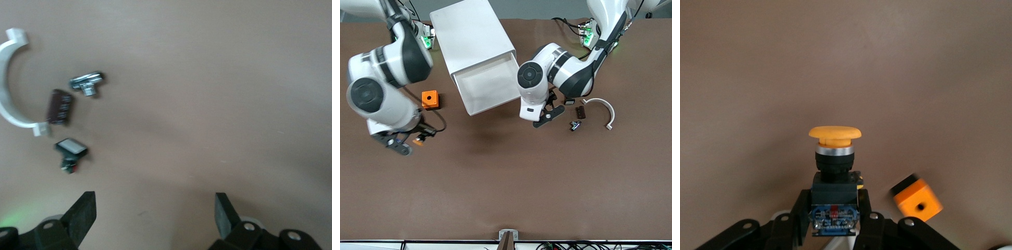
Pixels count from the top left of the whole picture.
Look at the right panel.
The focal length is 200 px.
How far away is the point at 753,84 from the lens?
40.6cm

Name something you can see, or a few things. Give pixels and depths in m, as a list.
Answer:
- button [834, 151]: 0.147 m

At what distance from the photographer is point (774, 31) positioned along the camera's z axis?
38.9 cm

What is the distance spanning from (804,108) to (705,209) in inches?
12.79

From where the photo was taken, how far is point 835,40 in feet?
1.327

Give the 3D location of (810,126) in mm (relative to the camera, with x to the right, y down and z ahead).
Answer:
(-79, 1, 438)

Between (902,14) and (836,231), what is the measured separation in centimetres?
41.7

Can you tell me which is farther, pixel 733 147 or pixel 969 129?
pixel 969 129

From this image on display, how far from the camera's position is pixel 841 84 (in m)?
0.425

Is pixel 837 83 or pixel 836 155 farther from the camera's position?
pixel 837 83

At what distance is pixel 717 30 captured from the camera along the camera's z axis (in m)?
0.378

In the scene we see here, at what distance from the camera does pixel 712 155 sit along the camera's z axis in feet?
1.404

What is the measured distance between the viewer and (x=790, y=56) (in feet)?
1.319

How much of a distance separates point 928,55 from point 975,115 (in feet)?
0.608

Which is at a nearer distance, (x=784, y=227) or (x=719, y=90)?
(x=784, y=227)

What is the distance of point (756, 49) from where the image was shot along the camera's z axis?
0.393m

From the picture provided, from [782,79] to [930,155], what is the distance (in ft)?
1.250

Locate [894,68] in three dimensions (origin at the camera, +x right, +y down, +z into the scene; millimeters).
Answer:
(101, -122, 429)
